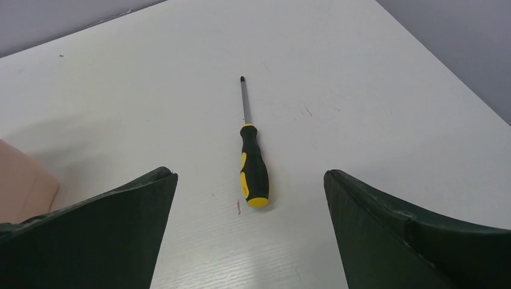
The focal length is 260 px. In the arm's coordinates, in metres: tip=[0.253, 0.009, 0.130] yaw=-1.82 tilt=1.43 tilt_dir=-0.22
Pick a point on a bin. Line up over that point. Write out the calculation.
Bin: pixel (18, 181)
Where the gripper would land: (275, 229)
Error right in the picture ≈ -0.276 m
Error up in the picture ≈ 0.050 m
Picture right, in the arm's axes = (cos(yaw), sin(yaw)) = (cos(-1.82), sin(-1.82)) = (-0.247, -0.969)
Picture up, in the arm's axes = (-sin(yaw), cos(yaw)) = (0.969, -0.247)
Move = error right * picture right + error up * picture up = -0.276 * (-0.247, -0.969) + 0.050 * (0.969, -0.247) = (0.117, 0.255) m
New position = tip + move = (0.253, 0.009) + (0.117, 0.255) = (0.370, 0.264) m
Length of the move = sqrt(0.117^2 + 0.255^2) = 0.281 m
Lined up before the move (within 0.02 m)? 0.281 >= 0.02, so no
